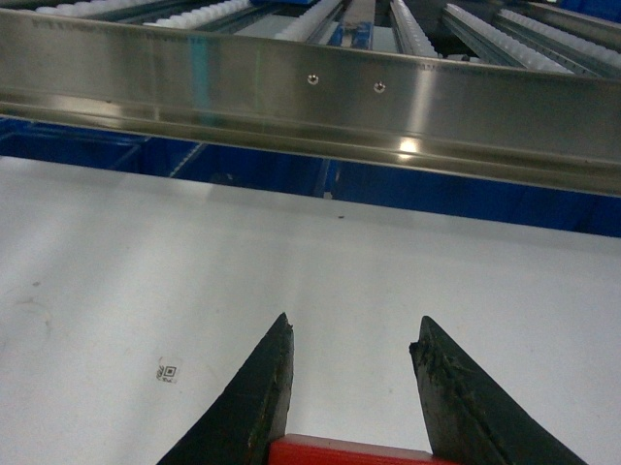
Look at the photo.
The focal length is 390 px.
more distant of the spot at <503, 280> / the small printed marker @ <167, 370>: The spot at <503, 280>
the spot at <105, 183> camera range: 46.6cm
nearer item, the spot at <85, 380> vs the spot at <434, 276>: The spot at <85, 380>
the spot at <212, 375> or the spot at <45, 91> in front: The spot at <212, 375>
camera depth of the spot at <527, 180>: 37.2cm
est. distance the spot at <434, 276> to the small printed marker @ <167, 370>: 26.1cm
spatial distance the spot at <105, 183> to the spot at <503, 280>: 46.6cm
